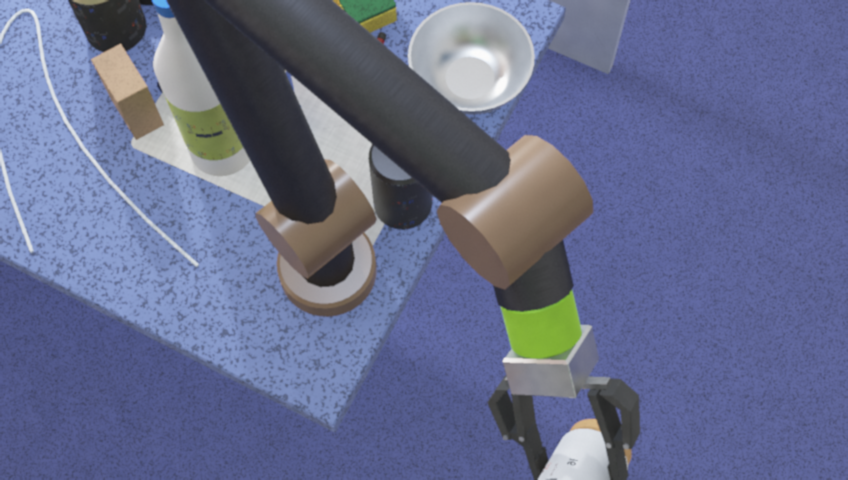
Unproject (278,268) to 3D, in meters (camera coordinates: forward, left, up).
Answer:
(1.249, 0.156, -0.030)

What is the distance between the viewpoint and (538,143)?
0.873m

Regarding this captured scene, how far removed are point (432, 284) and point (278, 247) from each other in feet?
2.583

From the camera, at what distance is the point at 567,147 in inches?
79.66

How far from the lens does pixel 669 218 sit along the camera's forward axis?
1.969 metres

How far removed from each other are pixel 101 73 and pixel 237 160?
0.572 feet

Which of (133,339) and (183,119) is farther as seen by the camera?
(133,339)

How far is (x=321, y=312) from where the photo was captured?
1246 millimetres

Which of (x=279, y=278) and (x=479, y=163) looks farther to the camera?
(x=279, y=278)

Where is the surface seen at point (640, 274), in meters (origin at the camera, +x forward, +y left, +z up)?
(1.930, -0.358, -0.057)

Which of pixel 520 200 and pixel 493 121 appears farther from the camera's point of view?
pixel 493 121

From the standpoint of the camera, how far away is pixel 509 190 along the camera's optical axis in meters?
0.853

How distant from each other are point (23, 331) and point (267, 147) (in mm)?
1046

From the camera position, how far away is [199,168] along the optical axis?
1328mm

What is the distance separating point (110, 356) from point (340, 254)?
84.1 centimetres

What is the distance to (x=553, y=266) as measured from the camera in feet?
2.893

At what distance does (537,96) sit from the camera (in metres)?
2.063
